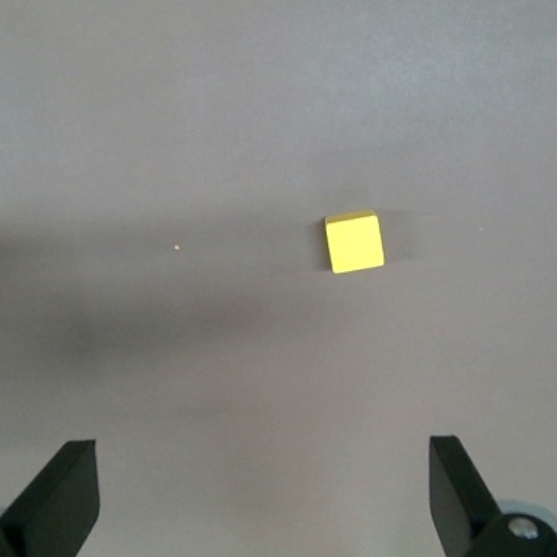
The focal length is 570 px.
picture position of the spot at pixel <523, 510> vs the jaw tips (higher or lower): lower
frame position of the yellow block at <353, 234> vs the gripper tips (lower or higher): higher
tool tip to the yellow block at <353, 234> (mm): 383
